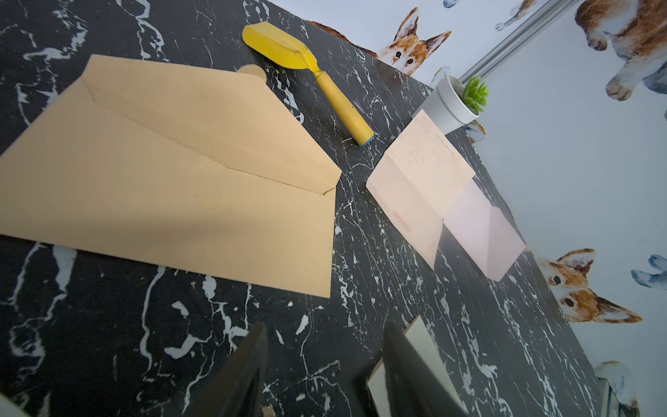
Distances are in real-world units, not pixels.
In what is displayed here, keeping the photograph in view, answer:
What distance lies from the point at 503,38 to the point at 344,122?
1.922 ft

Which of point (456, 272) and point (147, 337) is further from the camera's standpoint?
point (456, 272)

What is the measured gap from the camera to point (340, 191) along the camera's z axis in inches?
10.52

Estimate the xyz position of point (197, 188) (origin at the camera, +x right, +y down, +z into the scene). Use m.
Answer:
(-0.099, -0.011, 0.178)

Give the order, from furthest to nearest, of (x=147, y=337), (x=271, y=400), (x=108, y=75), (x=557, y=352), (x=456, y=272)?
(x=557, y=352) → (x=456, y=272) → (x=108, y=75) → (x=271, y=400) → (x=147, y=337)

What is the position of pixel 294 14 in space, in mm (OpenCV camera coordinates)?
(-52, -288, 378)

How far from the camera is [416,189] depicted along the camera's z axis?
0.361m

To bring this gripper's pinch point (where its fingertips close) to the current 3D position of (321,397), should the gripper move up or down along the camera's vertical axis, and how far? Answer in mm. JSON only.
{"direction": "down", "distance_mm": 81}

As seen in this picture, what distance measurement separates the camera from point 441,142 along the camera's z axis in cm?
38.5

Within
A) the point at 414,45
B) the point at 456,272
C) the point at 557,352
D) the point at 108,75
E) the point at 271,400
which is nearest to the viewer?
the point at 271,400

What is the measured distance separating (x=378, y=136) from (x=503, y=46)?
1.688 ft

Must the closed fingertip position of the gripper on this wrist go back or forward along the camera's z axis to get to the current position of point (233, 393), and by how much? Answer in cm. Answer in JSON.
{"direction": "back", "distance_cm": 3.3}

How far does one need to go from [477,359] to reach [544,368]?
0.629 ft

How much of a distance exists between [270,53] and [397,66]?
41.0cm

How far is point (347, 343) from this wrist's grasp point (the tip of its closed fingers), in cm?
12.0

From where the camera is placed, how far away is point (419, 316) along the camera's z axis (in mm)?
255

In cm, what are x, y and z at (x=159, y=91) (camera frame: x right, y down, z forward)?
(-12.8, -8.0, 17.9)

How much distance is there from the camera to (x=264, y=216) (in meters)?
0.200

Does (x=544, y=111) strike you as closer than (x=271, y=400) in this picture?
No

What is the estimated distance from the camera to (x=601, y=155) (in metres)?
0.485

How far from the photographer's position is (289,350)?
0.169 m

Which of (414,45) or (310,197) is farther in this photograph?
(414,45)

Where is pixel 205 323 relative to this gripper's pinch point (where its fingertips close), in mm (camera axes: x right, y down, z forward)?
(-77, 21, 53)

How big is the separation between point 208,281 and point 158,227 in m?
0.047

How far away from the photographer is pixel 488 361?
294mm

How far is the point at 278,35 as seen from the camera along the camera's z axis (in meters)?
0.289

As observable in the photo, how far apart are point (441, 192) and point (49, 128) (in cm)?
42.5
